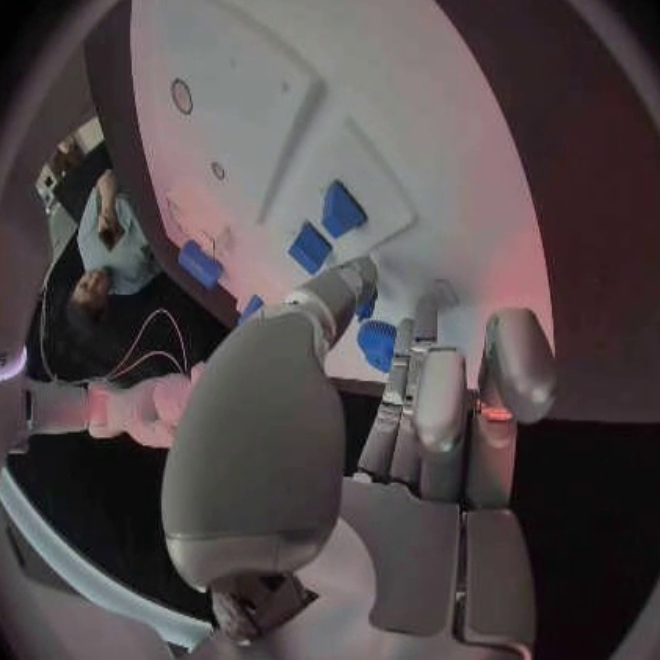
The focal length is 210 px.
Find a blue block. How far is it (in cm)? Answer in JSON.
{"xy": [342, 212], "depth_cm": 9.1}
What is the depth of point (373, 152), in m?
0.08
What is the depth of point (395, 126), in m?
0.07
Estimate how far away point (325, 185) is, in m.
0.10
